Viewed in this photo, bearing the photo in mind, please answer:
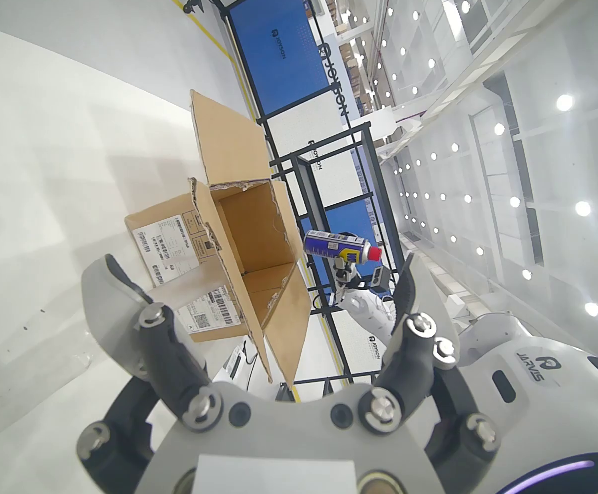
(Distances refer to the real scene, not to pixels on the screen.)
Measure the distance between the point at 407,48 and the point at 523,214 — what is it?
3695 millimetres

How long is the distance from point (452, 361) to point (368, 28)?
20.740ft

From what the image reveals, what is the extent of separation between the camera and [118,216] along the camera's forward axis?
0.35m

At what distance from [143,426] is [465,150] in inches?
232.40

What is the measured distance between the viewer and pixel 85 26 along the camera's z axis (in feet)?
3.41

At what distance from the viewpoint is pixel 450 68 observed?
3744 millimetres

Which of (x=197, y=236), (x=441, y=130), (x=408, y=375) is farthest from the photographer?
(x=441, y=130)

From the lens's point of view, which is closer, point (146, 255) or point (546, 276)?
point (146, 255)

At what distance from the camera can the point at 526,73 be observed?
3.14m

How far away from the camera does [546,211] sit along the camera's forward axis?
351.5cm

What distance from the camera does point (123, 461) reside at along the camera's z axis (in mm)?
61

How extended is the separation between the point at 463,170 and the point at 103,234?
592.0cm

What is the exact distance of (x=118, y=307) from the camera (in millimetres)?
80

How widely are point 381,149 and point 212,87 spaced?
174.47 inches

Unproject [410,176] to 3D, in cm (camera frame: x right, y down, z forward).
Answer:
(282.1, -178.8, 603.8)

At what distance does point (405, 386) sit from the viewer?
69mm

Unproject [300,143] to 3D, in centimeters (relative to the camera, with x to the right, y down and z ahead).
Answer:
(2.0, -138.4, 317.2)

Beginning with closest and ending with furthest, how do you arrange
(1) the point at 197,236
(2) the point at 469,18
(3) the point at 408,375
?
(3) the point at 408,375 < (1) the point at 197,236 < (2) the point at 469,18

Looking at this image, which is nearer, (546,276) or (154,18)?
(154,18)

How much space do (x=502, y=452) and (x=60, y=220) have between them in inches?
27.16

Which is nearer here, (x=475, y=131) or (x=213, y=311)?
(x=213, y=311)

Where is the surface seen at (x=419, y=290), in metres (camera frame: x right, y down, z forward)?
(0.050, 0.018, 0.099)

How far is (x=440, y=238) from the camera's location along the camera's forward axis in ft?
19.61
